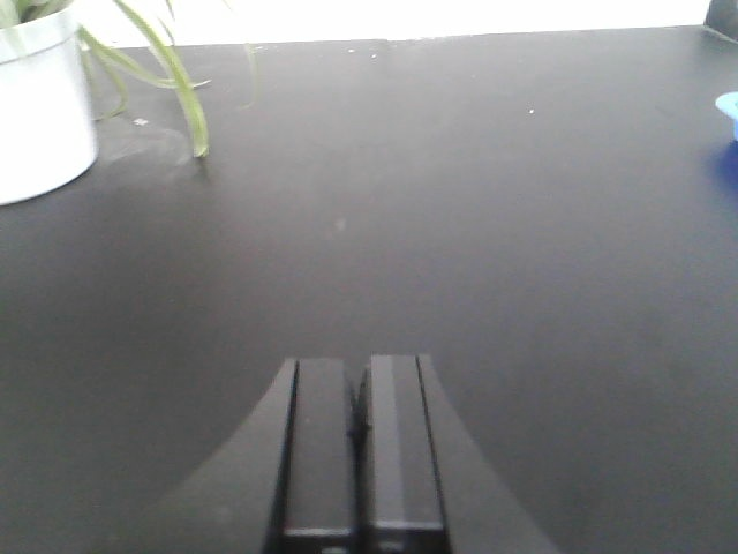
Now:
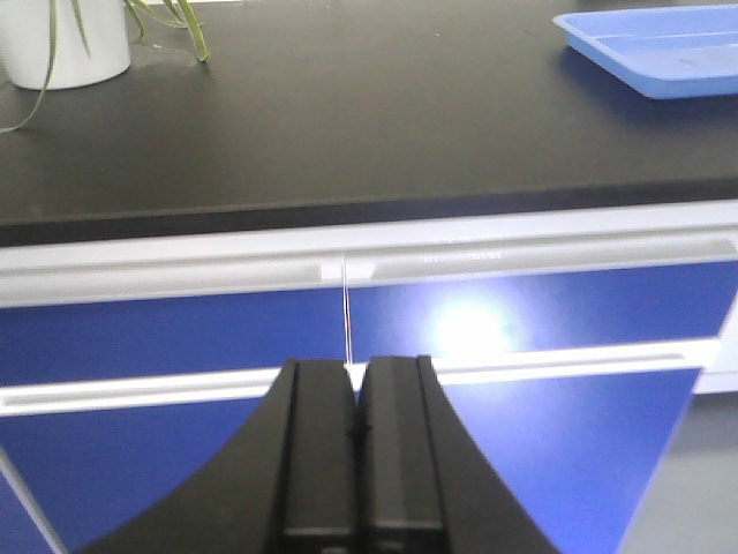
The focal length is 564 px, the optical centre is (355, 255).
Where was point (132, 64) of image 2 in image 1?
[99, 156]
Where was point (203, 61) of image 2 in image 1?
[199, 157]
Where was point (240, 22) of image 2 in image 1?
[257, 80]
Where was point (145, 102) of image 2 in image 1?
[102, 241]
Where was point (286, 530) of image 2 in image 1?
on the gripper
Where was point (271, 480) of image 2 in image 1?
on the gripper
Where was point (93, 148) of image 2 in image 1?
out of view
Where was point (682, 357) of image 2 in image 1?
out of view
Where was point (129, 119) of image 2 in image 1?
[69, 284]
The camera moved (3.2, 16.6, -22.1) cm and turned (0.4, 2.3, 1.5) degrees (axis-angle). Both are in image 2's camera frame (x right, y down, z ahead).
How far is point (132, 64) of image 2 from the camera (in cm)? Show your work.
Same point in image 1: (99, 156)
Lens distortion: small
With the camera's turn undone = (99, 156) rotated by (-0.4, -2.3, -1.5) degrees = (69, 165)
Shift in y = 165 - 64 = 101 px
Pixels from centre = 165 - 255 = -90 px
Depth = (focal length * move down - pixels from centre * move ahead) / shift = (564 * 16.6 - (-90) * (-22.1)) / 101 = (9362.4 - 1989) / 101 = 7373.4 / 101 = 73.0 cm
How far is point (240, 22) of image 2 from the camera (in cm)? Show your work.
Same point in image 1: (257, 80)
Lens distortion: small
With the camera's turn undone = (257, 80) rotated by (-0.4, -2.3, -1.5) degrees = (229, 86)
Shift in y = 86 - 22 = 64 px
Pixels from centre = 86 - 255 = -169 px
Depth = (focal length * move down - pixels from centre * move ahead) / shift = (564 * 16.6 - (-169) * (-22.1)) / 64 = (9362.4 - 3734.9) / 64 = 5627.5 / 64 = 87.9 cm
